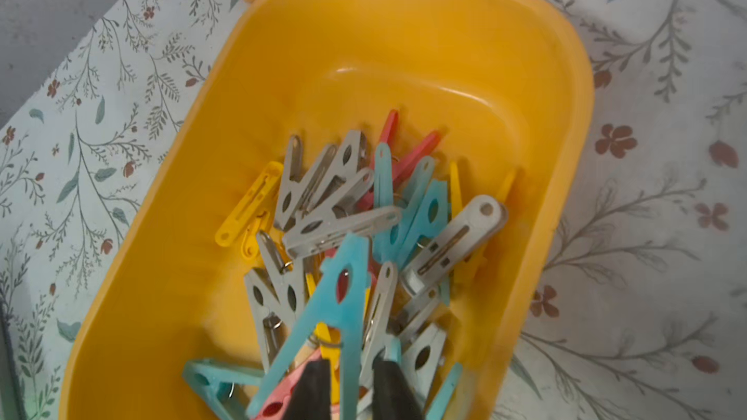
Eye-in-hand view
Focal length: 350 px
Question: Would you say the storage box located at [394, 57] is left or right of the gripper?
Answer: Right.

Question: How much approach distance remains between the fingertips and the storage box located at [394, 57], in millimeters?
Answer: The storage box located at [394, 57]: 149 millimeters.

